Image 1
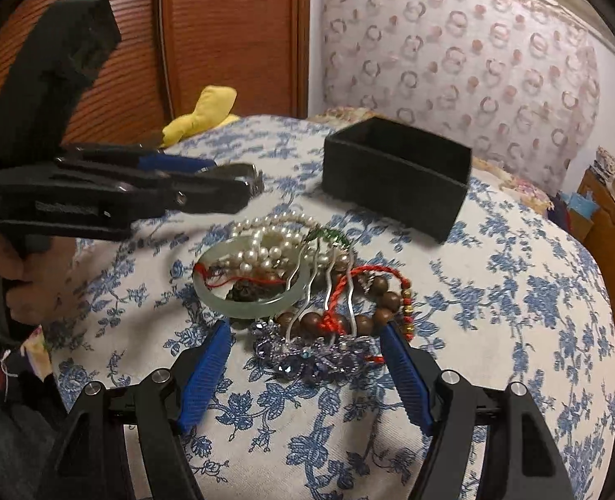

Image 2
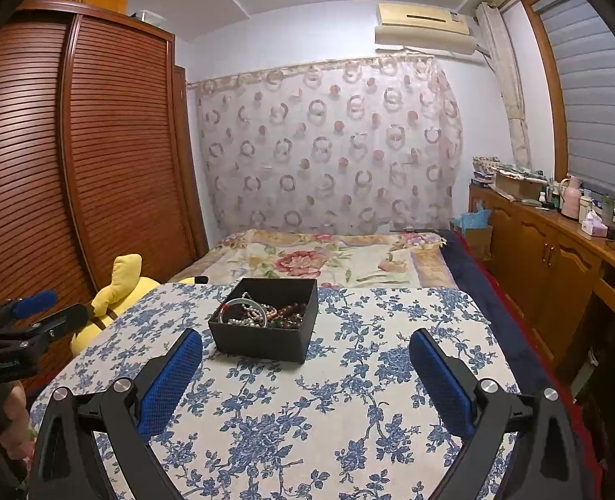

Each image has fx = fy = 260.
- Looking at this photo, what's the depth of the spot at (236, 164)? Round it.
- The z-distance from the camera to the spot at (236, 164) is 217 cm.
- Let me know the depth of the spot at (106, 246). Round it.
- The depth at the spot at (106, 246) is 79 cm.
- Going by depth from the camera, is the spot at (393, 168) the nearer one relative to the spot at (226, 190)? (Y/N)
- Y
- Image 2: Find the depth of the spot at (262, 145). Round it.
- The depth of the spot at (262, 145) is 208 cm.
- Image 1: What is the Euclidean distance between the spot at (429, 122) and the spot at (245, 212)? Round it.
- The direct distance between the spot at (429, 122) and the spot at (245, 212) works out to 204 cm.
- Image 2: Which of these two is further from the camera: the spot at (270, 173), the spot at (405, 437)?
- Measured from the camera, the farther of the spot at (270, 173) and the spot at (405, 437) is the spot at (270, 173).
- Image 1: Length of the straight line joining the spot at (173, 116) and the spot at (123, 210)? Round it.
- The distance of the spot at (173, 116) from the spot at (123, 210) is about 90 cm.
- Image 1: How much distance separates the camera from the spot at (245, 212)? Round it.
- Seen from the camera, the spot at (245, 212) lies at a depth of 22 cm.
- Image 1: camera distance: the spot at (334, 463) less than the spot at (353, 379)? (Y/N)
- Y
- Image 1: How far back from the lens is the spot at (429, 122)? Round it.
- The spot at (429, 122) lies at roughly 169 cm from the camera.
